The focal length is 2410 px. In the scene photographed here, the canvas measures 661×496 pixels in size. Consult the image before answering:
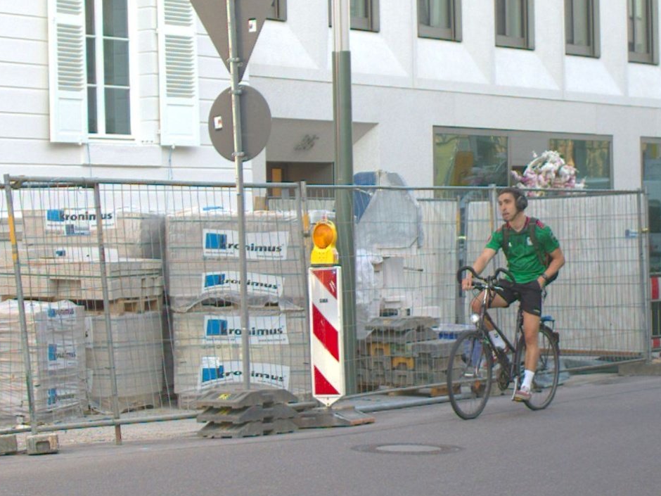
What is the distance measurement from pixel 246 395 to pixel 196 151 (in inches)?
437

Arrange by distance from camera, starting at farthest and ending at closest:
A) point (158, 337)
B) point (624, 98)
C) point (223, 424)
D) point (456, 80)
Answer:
point (624, 98)
point (456, 80)
point (158, 337)
point (223, 424)

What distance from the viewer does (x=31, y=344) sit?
64.6 feet

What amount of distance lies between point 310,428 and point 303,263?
292cm

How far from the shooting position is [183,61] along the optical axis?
95.0 feet

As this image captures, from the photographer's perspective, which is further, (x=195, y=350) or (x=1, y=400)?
(x=195, y=350)

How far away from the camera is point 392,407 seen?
21.2 metres

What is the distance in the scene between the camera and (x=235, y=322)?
21.3 metres

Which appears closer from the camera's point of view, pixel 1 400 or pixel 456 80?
pixel 1 400

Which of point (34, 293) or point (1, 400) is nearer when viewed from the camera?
point (1, 400)

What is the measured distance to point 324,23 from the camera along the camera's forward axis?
3297 centimetres

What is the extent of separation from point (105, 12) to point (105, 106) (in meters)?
1.07

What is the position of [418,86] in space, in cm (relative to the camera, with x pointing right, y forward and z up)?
(127, 3506, 232)

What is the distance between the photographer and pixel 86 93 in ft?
88.9

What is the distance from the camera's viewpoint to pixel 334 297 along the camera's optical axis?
19118 mm

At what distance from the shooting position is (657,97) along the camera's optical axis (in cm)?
4237

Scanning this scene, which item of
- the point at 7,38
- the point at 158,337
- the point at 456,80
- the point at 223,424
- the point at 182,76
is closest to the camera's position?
the point at 223,424

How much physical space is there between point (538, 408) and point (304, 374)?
233cm

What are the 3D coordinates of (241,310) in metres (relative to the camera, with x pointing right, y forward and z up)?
(-0.79, 21.33, -0.55)

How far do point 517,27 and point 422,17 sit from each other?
9.69ft

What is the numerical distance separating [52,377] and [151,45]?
479 inches

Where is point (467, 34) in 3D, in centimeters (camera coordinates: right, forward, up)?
(211, 3717, 327)

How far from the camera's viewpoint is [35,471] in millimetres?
15499
